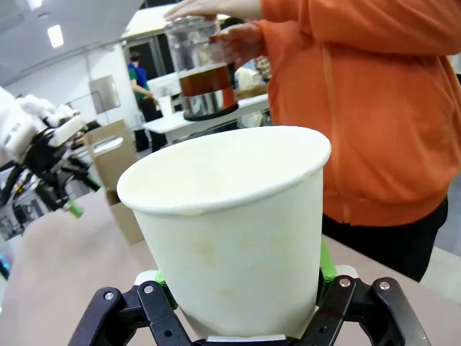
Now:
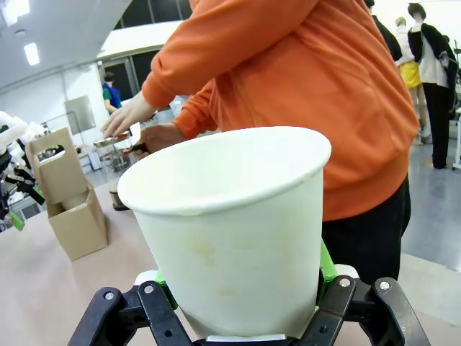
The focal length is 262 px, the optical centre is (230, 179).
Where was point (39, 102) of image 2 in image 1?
[63, 83]
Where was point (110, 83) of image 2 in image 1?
[136, 63]
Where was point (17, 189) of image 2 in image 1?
[73, 178]
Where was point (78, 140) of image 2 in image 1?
[102, 120]
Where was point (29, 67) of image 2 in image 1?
[53, 49]
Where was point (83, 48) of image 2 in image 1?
[107, 29]
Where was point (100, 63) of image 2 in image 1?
[124, 42]
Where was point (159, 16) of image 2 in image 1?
out of view
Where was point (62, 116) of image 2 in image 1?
[86, 96]
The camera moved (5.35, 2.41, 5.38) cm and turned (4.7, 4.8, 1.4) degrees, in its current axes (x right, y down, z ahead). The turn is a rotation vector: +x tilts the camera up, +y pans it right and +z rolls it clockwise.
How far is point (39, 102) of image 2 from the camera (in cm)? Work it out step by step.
Match in image 1: (63, 83)
Lens distortion: too large to triangulate
Depth ~ 469.8 cm
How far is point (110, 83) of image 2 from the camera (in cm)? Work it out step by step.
Match in image 1: (136, 63)
Lens distortion: too large to triangulate
Depth ~ 387.3 cm
